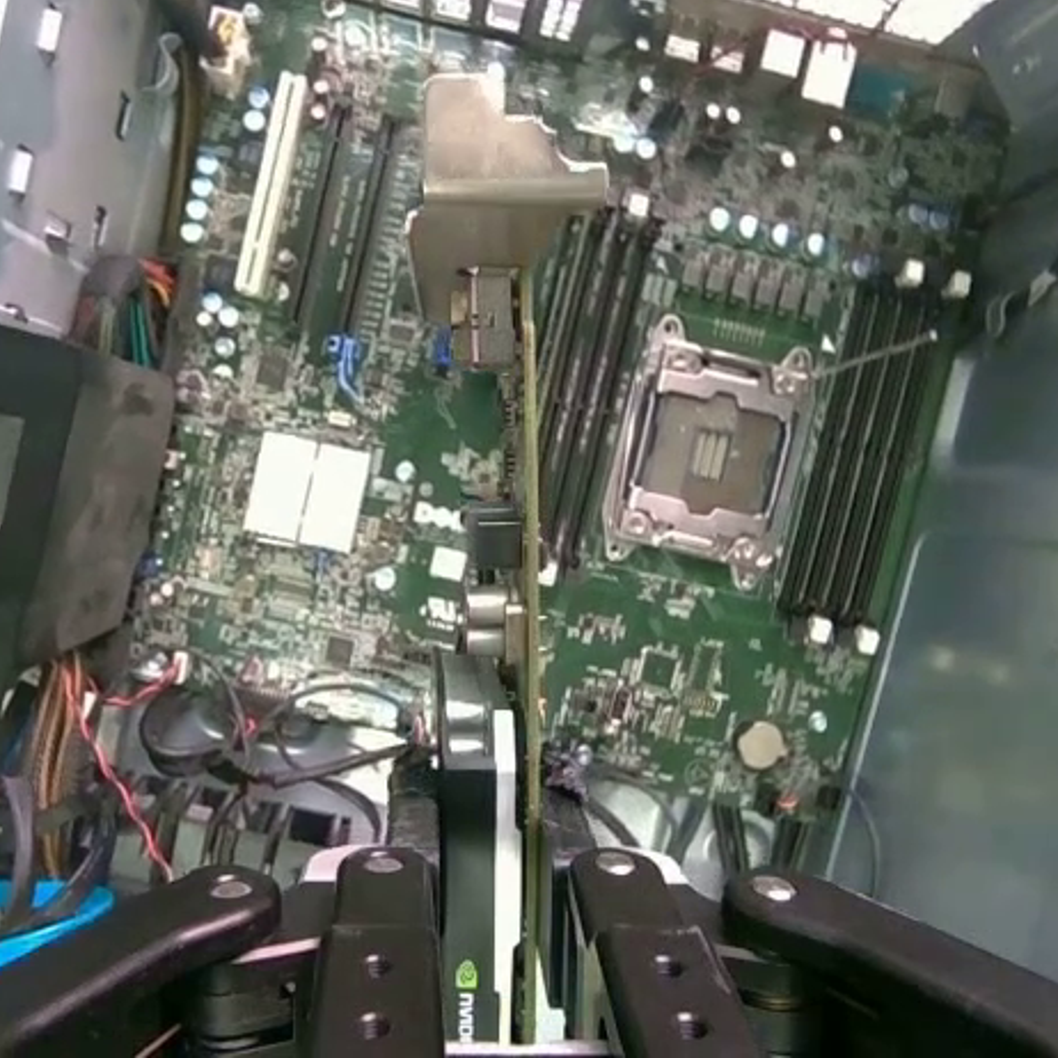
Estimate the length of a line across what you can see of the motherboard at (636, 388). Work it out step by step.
Actual size: about 31.3 cm
Edge pixels: (185, 276), (925, 461)
Size in pixels = sqrt((925 - 185)^2 + (461 - 276)^2) = 763 px
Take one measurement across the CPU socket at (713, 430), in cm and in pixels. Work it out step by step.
Actual size: about 8.4 cm
Edge pixels: (686, 552), (731, 353)
Size in pixels = sqrt((731 - 686)^2 + (552 - 353)^2) = 204 px
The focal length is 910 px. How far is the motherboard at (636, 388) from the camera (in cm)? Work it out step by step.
Distance from the camera = focal length * actual size / size in pixels = 910 * 31.3 / 763 = 37.3 cm
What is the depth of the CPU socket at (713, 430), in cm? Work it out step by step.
Distance from the camera = focal length * actual size / size in pixels = 910 * 8.4 / 204 = 37.5 cm
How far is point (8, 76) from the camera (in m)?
0.226
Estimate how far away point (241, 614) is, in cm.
37.3
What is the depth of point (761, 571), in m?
0.376
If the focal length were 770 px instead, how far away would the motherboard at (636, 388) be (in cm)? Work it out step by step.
Distance from the camera = focal length * actual size / size in pixels = 770 * 31.3 / 763 = 31.6 cm
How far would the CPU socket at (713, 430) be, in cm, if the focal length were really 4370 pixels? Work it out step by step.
Distance from the camera = focal length * actual size / size in pixels = 4370 * 8.4 / 204 = 179.9 cm
